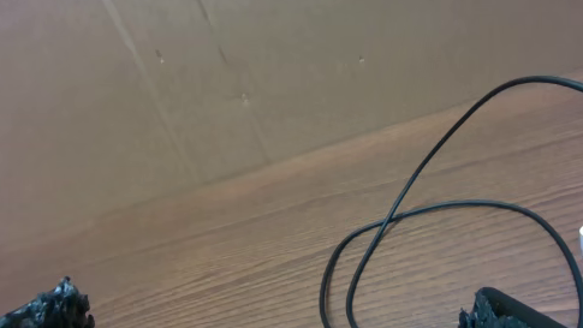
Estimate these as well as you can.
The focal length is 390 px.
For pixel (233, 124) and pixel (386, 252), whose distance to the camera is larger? pixel (233, 124)
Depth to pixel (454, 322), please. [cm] 28.5 centimetres
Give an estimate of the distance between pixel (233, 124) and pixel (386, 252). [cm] 36.5 centimetres
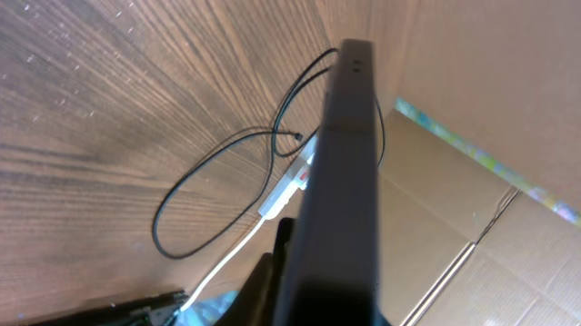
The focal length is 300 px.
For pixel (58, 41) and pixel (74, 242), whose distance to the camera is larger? pixel (74, 242)
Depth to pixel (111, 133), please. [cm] 24.5 centimetres
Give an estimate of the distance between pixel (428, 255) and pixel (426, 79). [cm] 51.2 centimetres
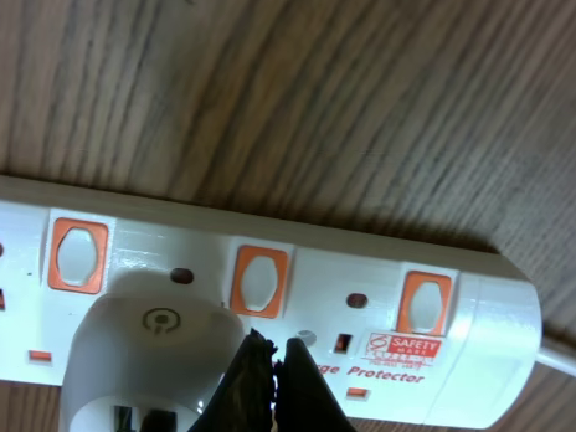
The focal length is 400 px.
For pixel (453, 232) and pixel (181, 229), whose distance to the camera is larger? pixel (453, 232)
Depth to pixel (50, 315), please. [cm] 12.3 centimetres
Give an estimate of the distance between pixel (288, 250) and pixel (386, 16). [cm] 7.4 centimetres
